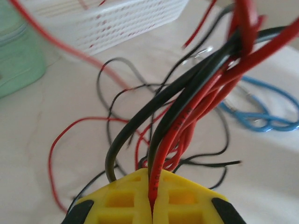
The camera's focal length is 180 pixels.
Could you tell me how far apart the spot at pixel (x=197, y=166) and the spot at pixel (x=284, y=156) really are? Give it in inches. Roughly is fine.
6 in

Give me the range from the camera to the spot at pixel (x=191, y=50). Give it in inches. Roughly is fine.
15 in

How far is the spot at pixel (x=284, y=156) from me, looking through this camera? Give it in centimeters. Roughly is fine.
27 cm

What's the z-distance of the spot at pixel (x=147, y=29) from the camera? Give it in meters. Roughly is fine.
0.38 m

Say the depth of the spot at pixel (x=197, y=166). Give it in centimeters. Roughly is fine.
25 cm

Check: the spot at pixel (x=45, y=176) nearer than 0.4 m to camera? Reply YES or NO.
YES

